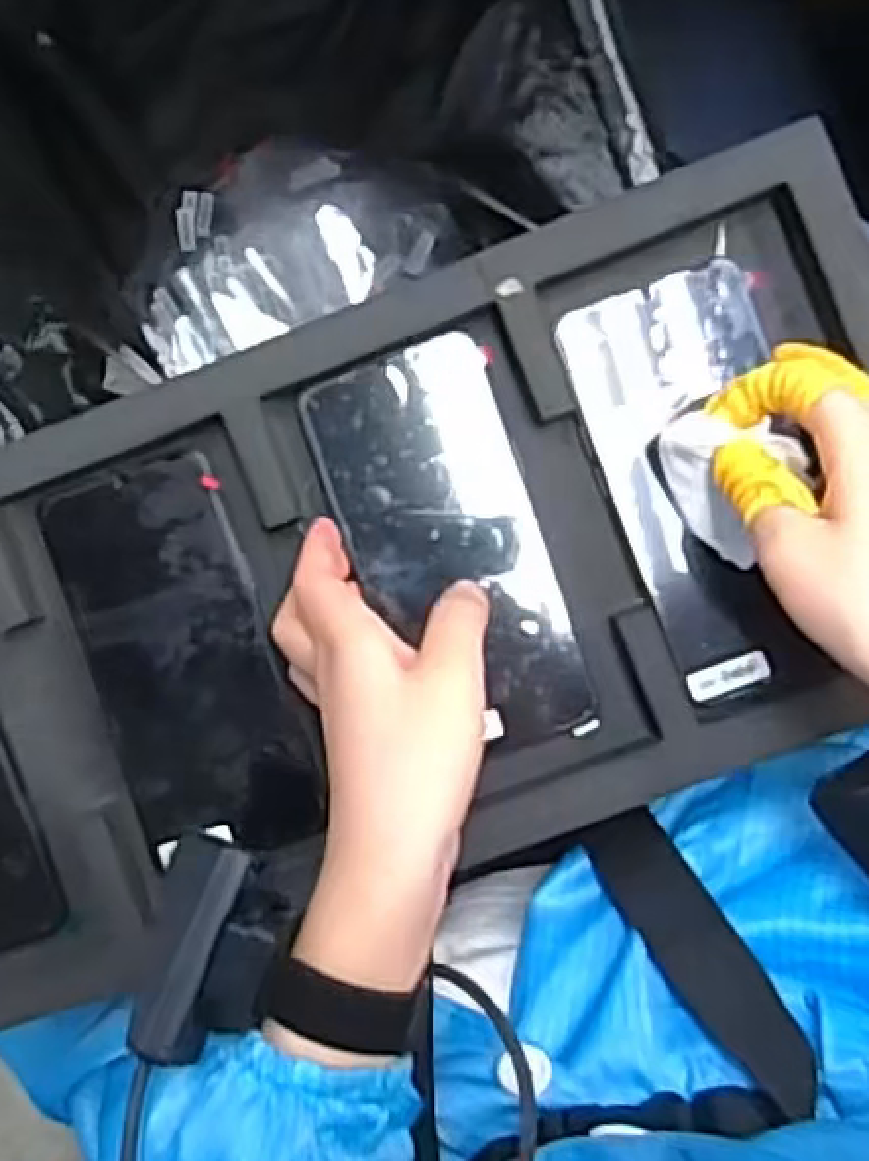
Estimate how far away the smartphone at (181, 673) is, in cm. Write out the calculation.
Edge pixels: (123, 464), (261, 851)
Physical size across the view ≈ 16.5 cm
Apparent size = √((261 − 123)² + (851 − 464)²) = 411 px
Focal length ≈ 1200 px
Distance from the camera = focal length × physical size ÷ apparent size = 1200 × 16.5 ÷ 411 = 48.2 cm
